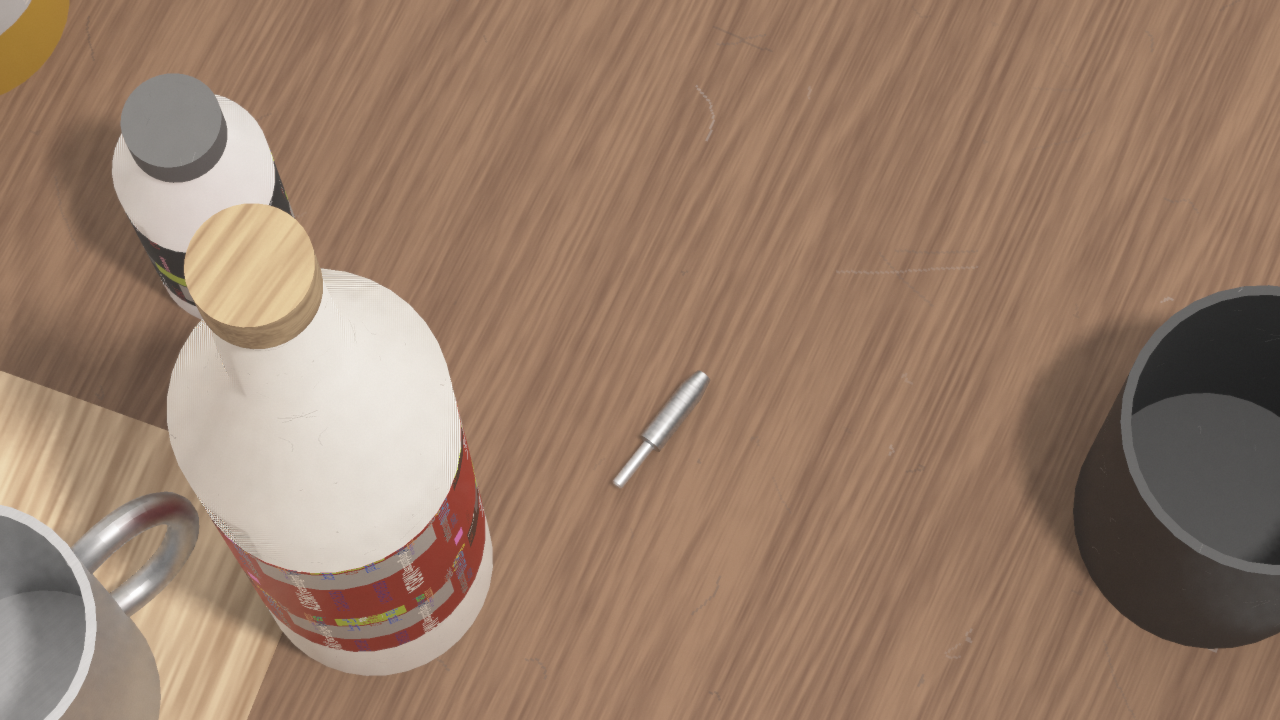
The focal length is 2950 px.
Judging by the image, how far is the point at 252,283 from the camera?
0.67 m

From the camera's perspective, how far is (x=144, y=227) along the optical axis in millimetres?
907

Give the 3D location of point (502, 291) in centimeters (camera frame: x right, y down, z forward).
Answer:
(-4.6, -2.3, 99.0)

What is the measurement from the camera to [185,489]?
38.23 inches

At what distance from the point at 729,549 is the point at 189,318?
19.7 centimetres

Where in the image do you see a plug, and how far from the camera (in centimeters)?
[665, 423], 96.7 centimeters

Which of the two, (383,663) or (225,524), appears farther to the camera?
(383,663)

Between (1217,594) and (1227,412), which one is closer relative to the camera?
(1217,594)

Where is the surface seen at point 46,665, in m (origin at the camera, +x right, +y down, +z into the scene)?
(-0.191, 0.098, 0.950)

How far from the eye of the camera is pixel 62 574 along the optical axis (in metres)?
0.92

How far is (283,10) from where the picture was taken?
1.02 m

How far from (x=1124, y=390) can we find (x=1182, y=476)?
10.9 centimetres

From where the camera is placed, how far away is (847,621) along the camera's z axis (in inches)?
37.63

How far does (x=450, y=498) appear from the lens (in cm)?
82.1

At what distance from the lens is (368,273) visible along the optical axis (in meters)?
0.99

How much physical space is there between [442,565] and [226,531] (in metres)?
0.08

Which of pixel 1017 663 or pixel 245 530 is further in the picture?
pixel 1017 663

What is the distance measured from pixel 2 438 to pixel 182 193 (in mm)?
136
